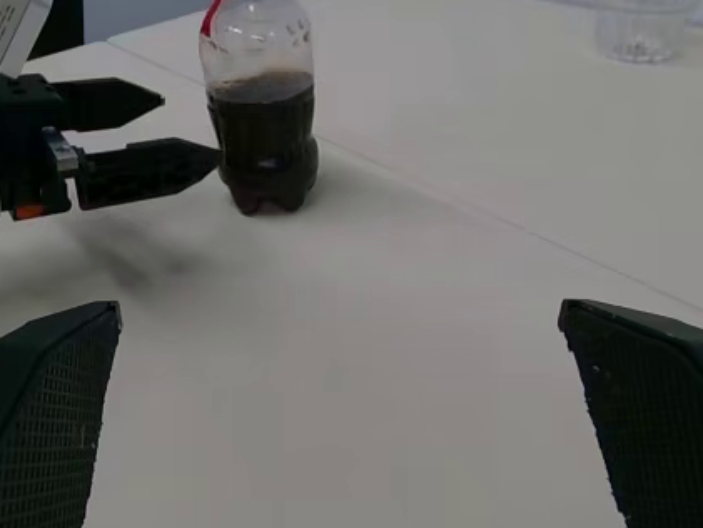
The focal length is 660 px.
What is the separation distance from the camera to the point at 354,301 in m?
0.319

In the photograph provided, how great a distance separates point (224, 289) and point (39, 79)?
13.5cm

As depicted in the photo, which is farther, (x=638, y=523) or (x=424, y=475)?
(x=424, y=475)

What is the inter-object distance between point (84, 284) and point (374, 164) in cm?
19.5

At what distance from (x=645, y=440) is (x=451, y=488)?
160mm

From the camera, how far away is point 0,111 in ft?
0.901

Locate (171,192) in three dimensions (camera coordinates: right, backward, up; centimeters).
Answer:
(-9.0, -32.6, 3.5)

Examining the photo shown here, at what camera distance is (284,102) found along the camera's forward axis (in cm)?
34.6

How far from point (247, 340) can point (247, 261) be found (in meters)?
0.061

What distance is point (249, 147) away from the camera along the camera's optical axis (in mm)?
356

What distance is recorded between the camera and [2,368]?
0.228ft

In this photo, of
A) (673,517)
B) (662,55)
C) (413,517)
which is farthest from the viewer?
(662,55)

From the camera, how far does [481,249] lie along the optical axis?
352 mm

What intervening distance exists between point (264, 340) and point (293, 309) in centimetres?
2.4

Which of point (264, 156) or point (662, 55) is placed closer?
point (264, 156)

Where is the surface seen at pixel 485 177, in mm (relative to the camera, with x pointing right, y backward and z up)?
(79, -412, 52)

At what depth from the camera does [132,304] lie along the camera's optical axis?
317 mm

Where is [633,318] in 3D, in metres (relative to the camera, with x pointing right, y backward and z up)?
(0.037, -0.093, -0.007)

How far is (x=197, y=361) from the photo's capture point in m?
0.286

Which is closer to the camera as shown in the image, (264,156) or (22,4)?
(22,4)

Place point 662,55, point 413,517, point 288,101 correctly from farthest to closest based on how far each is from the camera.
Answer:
point 662,55
point 288,101
point 413,517

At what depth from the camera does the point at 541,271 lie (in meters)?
0.336

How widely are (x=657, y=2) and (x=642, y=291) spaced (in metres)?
0.315
